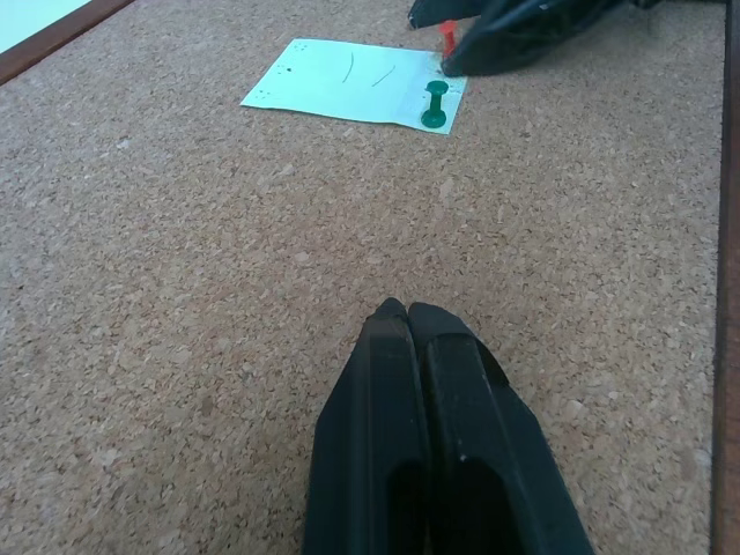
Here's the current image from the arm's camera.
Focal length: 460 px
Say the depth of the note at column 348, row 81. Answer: 6.6 inches
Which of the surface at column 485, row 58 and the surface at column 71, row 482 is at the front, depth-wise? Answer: the surface at column 71, row 482
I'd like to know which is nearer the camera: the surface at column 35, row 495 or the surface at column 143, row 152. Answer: the surface at column 35, row 495
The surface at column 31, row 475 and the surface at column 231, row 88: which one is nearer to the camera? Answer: the surface at column 31, row 475
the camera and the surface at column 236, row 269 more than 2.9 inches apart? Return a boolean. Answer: true
